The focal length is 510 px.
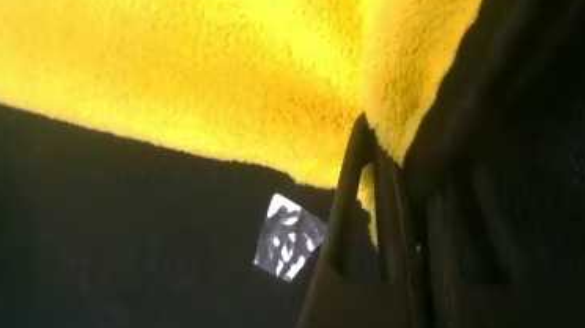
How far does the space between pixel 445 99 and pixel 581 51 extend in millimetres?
34

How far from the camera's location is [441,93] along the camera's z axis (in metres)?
0.116

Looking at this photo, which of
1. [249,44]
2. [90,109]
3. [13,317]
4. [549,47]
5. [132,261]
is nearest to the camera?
[549,47]

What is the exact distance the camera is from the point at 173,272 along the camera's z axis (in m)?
0.191

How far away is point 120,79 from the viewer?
16.2cm

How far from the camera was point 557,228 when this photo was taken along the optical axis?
12.5cm

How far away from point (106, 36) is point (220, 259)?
0.261 ft

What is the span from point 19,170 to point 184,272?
0.077 metres

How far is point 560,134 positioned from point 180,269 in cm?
13.4

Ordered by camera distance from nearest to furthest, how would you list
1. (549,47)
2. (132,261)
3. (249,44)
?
(549,47), (249,44), (132,261)

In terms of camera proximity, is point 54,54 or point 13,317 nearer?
point 54,54

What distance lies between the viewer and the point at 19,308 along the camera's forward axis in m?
0.237

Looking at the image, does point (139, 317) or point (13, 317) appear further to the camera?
point (13, 317)

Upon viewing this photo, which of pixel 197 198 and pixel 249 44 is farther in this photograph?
pixel 197 198

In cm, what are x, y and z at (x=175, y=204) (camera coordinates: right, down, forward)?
(-3.9, 1.4, 18.0)

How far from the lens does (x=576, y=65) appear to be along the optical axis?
0.366ft

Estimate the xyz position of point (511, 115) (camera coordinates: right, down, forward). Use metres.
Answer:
(0.054, -0.012, 0.120)

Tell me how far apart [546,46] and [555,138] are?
2.3 cm

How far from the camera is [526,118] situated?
0.393ft

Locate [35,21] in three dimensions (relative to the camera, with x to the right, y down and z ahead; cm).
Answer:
(-8.0, -4.5, 17.2)

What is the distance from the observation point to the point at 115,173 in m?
0.187

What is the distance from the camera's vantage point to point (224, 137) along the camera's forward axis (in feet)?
0.492

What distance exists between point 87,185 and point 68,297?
55 mm
